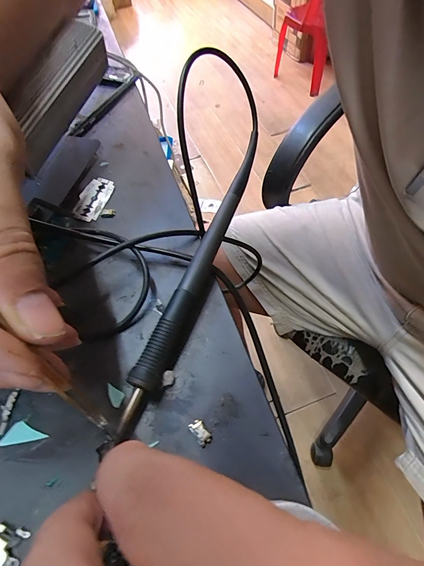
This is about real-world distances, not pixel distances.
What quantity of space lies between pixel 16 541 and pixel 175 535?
0.378 ft

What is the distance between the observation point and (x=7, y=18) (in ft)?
0.582

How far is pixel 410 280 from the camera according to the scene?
1.079 ft

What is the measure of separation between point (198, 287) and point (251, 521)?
13.3 centimetres

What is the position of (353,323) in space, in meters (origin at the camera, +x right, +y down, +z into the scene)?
(0.196, 0.057, 0.441)

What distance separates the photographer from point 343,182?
4.590 feet

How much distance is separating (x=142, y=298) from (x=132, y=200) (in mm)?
99

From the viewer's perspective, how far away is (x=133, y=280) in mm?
204

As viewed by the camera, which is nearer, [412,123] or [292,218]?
[412,123]

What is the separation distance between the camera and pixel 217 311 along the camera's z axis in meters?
0.189

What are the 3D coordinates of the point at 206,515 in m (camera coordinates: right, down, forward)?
(-0.001, 0.046, 0.063)

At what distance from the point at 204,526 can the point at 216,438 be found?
92 mm

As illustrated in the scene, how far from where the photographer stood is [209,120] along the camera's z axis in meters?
1.712

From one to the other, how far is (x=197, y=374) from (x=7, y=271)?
0.334ft

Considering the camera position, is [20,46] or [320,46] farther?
[320,46]

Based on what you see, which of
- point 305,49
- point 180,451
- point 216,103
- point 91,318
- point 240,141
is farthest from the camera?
point 305,49

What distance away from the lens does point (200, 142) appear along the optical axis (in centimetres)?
159.6

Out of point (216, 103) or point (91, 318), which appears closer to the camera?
point (91, 318)

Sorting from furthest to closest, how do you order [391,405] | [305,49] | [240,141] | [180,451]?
[305,49], [240,141], [391,405], [180,451]

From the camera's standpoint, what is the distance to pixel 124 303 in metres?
0.194

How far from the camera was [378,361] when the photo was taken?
1.548 feet

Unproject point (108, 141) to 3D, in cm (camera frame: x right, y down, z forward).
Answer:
(-9.3, -12.8, 28.8)
